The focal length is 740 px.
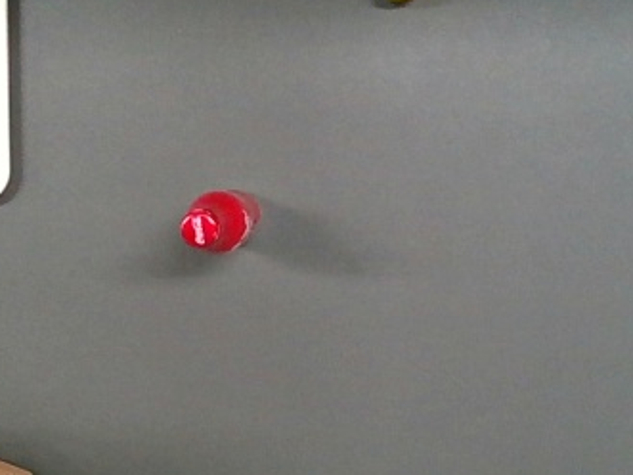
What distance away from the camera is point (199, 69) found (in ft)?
2.323

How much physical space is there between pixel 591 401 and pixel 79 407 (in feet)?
1.672

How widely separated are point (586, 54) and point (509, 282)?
0.225 metres

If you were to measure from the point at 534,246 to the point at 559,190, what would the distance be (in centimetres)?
5.7

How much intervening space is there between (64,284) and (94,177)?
0.112m

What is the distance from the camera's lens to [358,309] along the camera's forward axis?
72.2cm

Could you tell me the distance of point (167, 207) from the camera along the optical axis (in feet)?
2.355

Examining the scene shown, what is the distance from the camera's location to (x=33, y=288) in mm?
726

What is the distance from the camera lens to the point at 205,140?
71.3 centimetres

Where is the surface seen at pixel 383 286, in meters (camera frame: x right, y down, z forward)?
(0.064, 0.048, 0.720)

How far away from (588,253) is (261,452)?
374 mm

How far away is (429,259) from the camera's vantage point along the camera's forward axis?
0.718 m

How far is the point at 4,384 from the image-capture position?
733mm

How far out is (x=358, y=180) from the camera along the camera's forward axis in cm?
71.3

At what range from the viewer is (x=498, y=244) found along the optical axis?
2.349ft

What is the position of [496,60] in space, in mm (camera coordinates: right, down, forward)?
(168, -166, 704)

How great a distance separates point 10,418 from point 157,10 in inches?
17.11

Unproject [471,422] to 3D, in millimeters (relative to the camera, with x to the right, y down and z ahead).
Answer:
(152, 183, 729)
